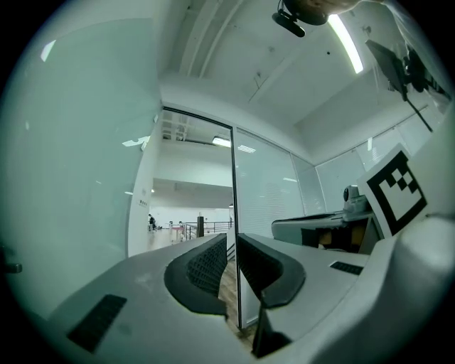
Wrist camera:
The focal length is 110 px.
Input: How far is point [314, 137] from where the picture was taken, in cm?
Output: 231.5 centimetres
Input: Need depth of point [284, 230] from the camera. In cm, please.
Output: 12.6 centimetres
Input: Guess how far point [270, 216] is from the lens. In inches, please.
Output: 46.1 inches
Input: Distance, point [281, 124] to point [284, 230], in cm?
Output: 262.6 centimetres
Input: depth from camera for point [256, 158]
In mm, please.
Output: 1355 millimetres
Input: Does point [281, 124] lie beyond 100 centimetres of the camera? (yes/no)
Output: Yes
